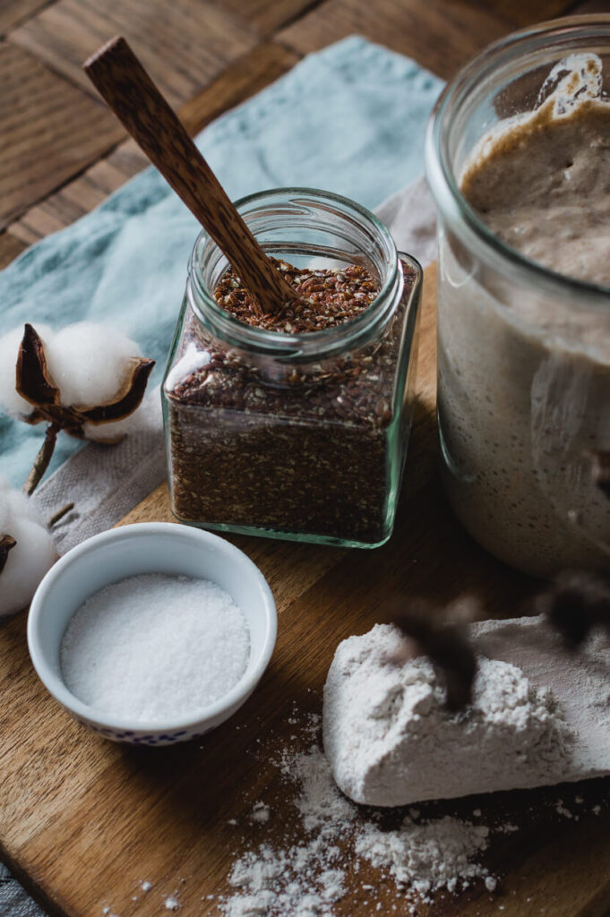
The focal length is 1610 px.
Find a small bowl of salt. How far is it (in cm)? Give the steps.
Pixel: (152, 633)
Edge pixels: (28, 644), (275, 618)
Size in the image = √((275 − 28)² + (644 − 618)²) = 248 px
Actual size ≈ 7.2 cm
Depth = focal length × actual size / size in the image = 1610 × 7.2 / 248 = 46.7 cm
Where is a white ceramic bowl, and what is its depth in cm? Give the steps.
Pixel: (136, 561)
Edge pixels: (28, 625), (273, 605)
Size in the image = √((273 − 28)² + (625 − 605)²) = 246 px
Actual size ≈ 7.1 cm
Depth = focal length × actual size / size in the image = 1610 × 7.1 / 246 = 46.5 cm
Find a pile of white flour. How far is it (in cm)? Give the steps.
Pixel: (430, 738)
Edge pixels: (324, 709), (571, 749)
Size in the image = √((571 − 324)² + (749 − 709)²) = 250 px
Actual size ≈ 6.9 cm
Depth = focal length × actual size / size in the image = 1610 × 6.9 / 250 = 44.4 cm
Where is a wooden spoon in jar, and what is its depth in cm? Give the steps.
Pixel: (184, 166)
Edge pixels: (99, 50), (280, 306)
Size in the image = √((280 − 99)² + (306 − 50)²) = 314 px
Actual size ≈ 8.5 cm
Depth = focal length × actual size / size in the image = 1610 × 8.5 / 314 = 43.6 cm
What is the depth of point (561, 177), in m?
0.451
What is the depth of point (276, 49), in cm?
67.9
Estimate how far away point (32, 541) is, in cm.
49.1
